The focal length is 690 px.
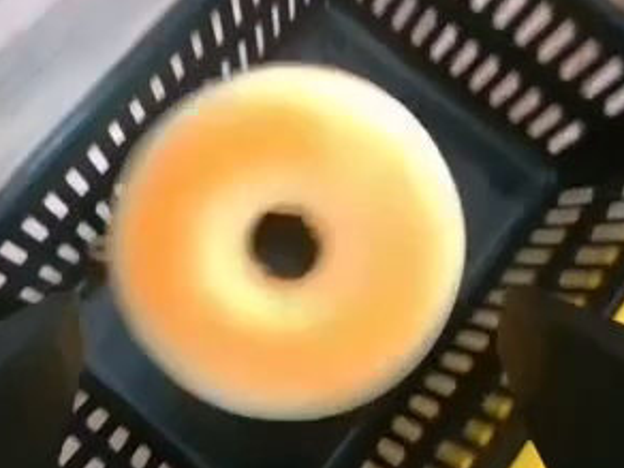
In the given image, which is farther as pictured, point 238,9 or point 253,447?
point 253,447

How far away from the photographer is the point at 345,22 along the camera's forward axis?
0.21 m

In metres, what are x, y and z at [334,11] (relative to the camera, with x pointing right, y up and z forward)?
(0.006, 0.068, 0.208)

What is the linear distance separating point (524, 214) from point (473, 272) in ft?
0.08

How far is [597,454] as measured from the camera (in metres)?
0.09

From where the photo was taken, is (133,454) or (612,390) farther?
(133,454)

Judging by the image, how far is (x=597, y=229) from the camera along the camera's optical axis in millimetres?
174

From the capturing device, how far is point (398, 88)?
0.21m

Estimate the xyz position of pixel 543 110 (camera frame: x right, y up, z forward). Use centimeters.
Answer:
(6.2, 3.4, 19.3)

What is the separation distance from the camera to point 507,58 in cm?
18.5

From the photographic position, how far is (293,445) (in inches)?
7.46

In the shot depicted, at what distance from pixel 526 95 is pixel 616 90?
2.5cm

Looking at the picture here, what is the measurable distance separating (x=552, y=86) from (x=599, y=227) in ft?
0.12

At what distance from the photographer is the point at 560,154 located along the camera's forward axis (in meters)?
0.20

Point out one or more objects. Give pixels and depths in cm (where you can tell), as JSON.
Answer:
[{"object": "black slotted basket", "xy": [571, 107], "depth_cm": 18.5}, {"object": "plain yellow doughnut", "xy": [285, 242]}]

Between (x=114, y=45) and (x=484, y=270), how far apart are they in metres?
0.13

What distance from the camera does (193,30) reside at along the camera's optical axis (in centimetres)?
15.3

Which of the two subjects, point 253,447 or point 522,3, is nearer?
point 522,3
